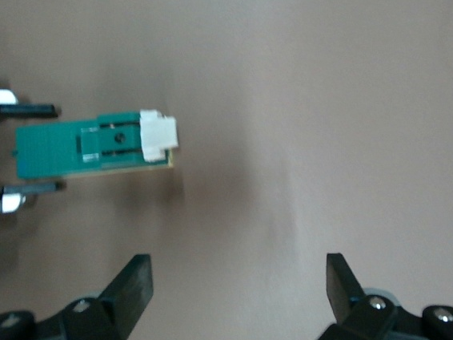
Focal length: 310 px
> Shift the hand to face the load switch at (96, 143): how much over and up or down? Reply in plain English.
I'd say 11.9 centimeters to the left and 5.8 centimeters up.
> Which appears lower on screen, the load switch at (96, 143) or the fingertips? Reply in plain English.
In the camera image, the fingertips appear lower than the load switch at (96, 143).
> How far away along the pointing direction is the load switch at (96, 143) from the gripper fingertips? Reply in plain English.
9.4 centimeters in the pointing direction.
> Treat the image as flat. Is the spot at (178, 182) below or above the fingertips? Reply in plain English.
In the image, the spot at (178, 182) is above the fingertips.
